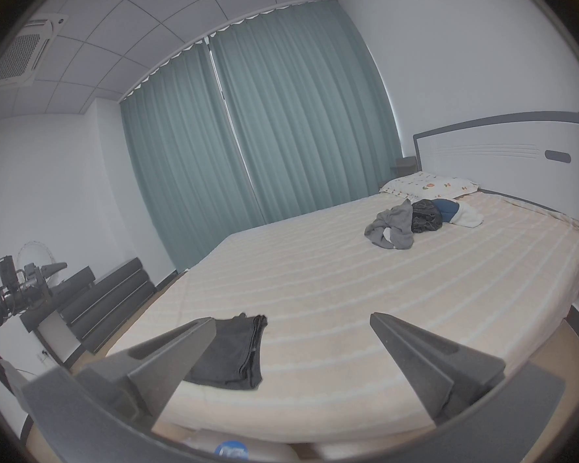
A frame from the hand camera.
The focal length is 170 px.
Compute the norm of the vector from the spot at column 363, row 113 to the spot at column 192, row 377. Measure in inches. Leave out the unit.

86.2

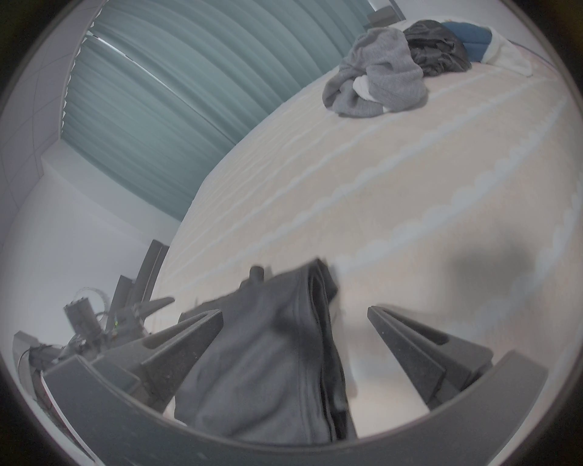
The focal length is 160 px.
Compute the norm of the vector from the spot at column 259, row 132 to the spot at column 342, row 373. Measure in inches. Leave out the unit.

34.7

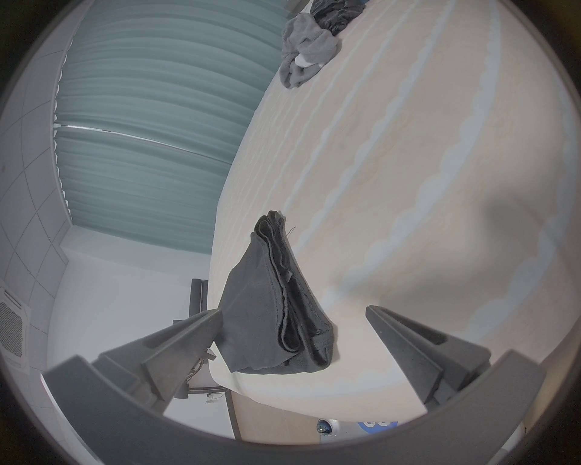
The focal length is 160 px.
Compute the norm of the vector from the spot at column 235, row 273 to the spot at column 331, row 134. Measure in inches. Leave out the unit.

11.4

